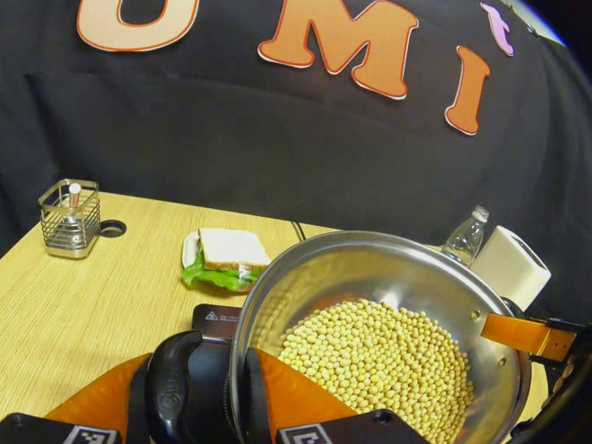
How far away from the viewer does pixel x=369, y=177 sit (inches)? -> 28.9in
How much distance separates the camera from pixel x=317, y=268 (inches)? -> 8.6in
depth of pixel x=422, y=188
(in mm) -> 792mm
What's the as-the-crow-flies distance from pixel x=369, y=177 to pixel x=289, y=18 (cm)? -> 47.2cm
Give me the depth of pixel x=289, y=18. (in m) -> 0.482m
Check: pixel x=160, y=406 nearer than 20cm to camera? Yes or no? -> Yes
